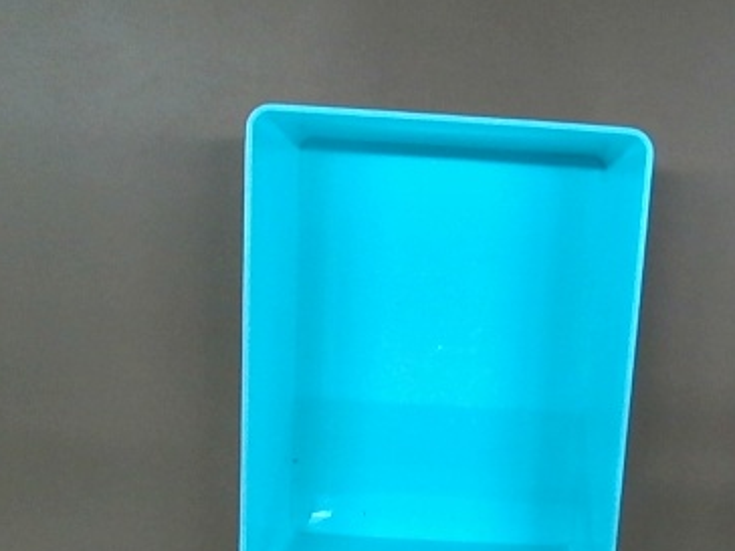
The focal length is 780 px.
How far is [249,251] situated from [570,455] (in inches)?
10.57

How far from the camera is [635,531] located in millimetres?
549

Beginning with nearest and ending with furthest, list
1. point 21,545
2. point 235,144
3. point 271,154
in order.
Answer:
1. point 271,154
2. point 235,144
3. point 21,545

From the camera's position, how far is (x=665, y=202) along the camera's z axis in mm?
529

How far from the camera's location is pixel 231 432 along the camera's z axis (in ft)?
1.916

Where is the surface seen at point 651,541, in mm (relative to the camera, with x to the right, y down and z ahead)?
(210, 198, 548)

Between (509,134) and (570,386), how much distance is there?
191 mm

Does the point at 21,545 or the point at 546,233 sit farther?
the point at 21,545

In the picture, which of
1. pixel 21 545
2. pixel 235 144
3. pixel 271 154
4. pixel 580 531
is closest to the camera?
pixel 271 154

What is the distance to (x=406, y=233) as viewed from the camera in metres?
0.552

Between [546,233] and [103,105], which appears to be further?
[103,105]

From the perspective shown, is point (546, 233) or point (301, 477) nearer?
point (546, 233)

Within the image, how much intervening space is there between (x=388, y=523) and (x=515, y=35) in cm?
36.1

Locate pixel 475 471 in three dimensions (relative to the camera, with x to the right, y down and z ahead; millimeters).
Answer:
(79, 143, 560)

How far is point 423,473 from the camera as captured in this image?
0.566 metres

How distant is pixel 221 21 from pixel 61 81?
0.389 ft

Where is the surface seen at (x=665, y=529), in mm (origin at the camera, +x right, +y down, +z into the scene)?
(220, 189, 545)

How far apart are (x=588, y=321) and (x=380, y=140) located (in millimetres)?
190

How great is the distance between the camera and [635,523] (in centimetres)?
54.8

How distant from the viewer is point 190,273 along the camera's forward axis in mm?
578

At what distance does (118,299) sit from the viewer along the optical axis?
0.587m

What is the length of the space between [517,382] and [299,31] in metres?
0.286

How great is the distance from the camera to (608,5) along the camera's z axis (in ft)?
1.720
